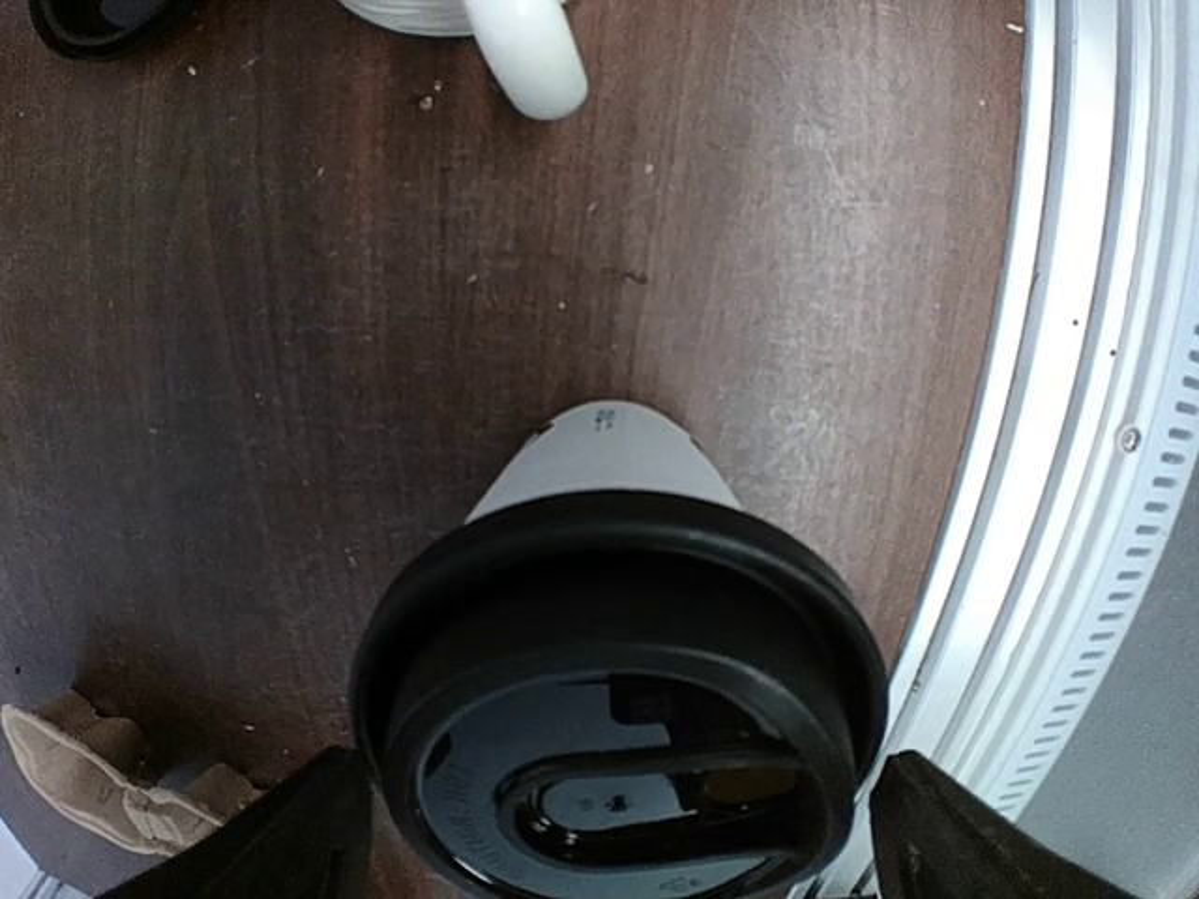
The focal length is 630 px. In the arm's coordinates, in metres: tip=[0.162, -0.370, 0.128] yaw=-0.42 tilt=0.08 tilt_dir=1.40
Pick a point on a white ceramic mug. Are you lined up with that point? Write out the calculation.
White ceramic mug: pixel (521, 36)
Going straight down, the gripper lands at: (624, 794)
Gap right in the image ≈ -0.020 m
Gap up in the image ≈ 0.123 m
Image right, in the arm's axes = (cos(yaw), sin(yaw)) = (cos(-0.42), sin(-0.42)) = (0.913, -0.408)
Image up, in the arm's axes = (-sin(yaw), cos(yaw)) = (0.408, 0.913)
Move = gap right × image right + gap up × image up = -0.020 × (0.913, -0.408) + 0.123 × (0.408, 0.913) = (0.032, 0.120) m
Target = tip + move = (0.162, -0.370) + (0.032, 0.120) = (0.194, -0.250) m
Length of the move = √(0.032² + 0.120²) = 0.124 m
Lined up (within 0.02 m)? 0.124 ≥ 0.02, so no
